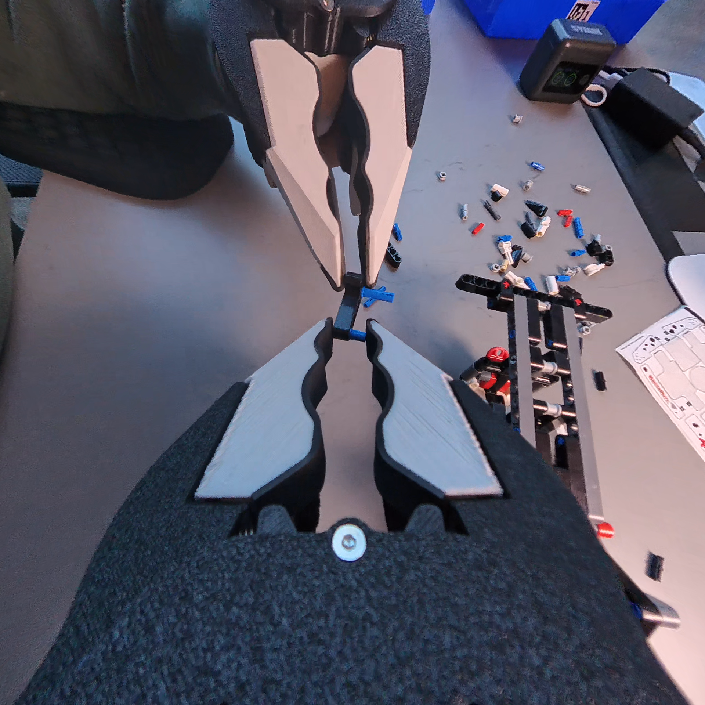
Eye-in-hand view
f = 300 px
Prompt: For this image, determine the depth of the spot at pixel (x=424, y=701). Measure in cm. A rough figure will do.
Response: Approximately 4 centimeters

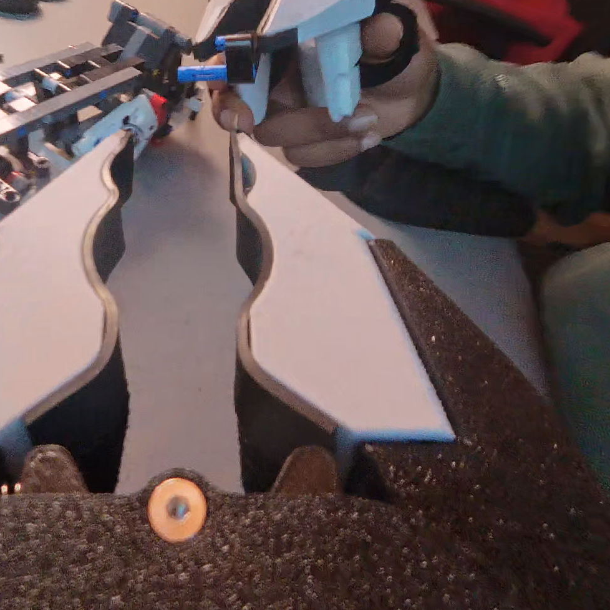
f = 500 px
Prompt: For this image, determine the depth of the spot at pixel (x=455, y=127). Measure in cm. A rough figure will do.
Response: Approximately 35 centimeters

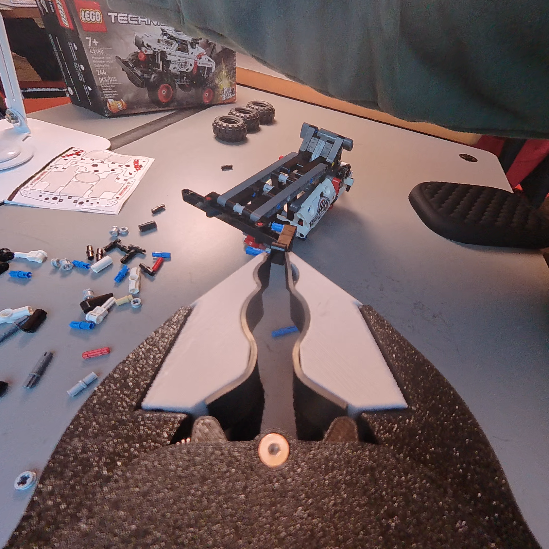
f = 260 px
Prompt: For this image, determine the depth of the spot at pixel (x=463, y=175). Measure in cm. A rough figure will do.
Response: Approximately 47 centimeters

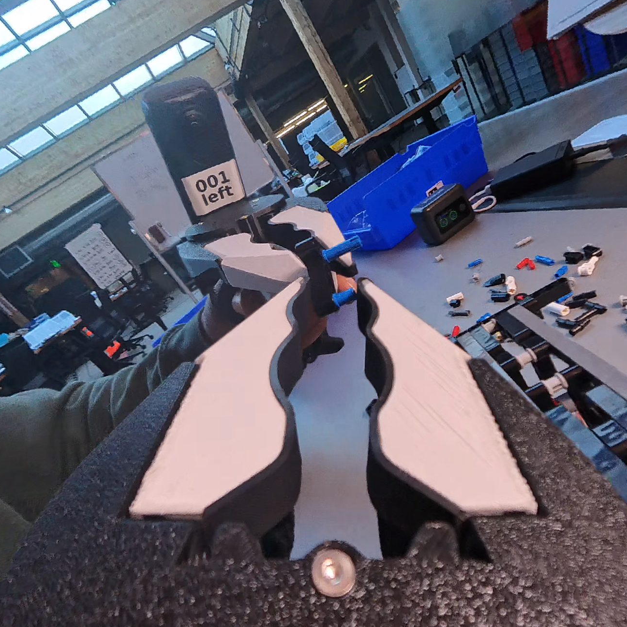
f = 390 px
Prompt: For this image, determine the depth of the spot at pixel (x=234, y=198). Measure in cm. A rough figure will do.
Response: Approximately 29 centimeters

